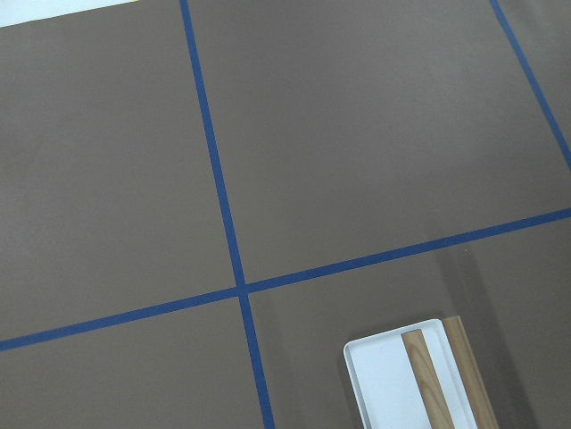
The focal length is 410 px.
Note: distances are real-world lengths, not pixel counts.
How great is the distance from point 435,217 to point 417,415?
0.203 m

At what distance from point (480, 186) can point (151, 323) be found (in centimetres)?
38.8

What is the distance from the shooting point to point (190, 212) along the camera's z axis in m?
0.460

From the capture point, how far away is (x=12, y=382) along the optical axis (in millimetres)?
409

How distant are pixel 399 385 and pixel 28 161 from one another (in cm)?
47.5

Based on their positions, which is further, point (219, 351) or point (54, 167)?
point (54, 167)

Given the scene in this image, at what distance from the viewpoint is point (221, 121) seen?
49.3 cm

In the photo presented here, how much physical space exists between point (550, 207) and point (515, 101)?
136mm

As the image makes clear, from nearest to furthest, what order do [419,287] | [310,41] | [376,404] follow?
[376,404]
[419,287]
[310,41]

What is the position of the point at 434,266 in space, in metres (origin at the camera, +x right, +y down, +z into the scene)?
(0.159, 0.053, 0.442)

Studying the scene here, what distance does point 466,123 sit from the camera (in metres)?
0.491

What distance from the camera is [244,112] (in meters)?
0.497

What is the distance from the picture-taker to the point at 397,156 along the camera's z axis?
1.572 ft

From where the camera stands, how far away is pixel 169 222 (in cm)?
45.7

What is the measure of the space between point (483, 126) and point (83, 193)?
0.468 metres

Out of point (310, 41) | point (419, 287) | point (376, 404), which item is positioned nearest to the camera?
point (376, 404)

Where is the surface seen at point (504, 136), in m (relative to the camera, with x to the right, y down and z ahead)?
(0.256, -0.095, 0.486)

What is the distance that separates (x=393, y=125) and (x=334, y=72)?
0.100 m

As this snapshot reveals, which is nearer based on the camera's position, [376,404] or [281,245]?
[376,404]

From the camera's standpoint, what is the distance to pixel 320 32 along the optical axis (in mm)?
530

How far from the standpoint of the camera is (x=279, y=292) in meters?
0.435

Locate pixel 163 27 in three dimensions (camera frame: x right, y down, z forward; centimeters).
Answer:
(-15.7, -24.4, 53.4)

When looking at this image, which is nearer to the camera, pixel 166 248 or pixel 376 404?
pixel 376 404
